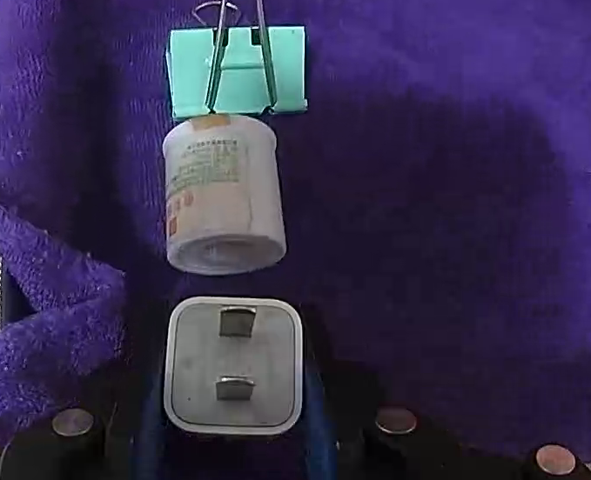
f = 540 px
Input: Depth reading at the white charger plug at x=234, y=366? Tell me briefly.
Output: 3.9 inches, roughly.
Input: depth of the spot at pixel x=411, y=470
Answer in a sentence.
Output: That's 2.8 inches.
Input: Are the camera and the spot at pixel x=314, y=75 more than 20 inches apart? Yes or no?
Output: No.
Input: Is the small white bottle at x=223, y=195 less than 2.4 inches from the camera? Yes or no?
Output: No.
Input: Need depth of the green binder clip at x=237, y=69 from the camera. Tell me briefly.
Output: Maybe 5.8 inches.
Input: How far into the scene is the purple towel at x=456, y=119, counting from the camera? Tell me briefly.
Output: 7.0 inches, roughly.
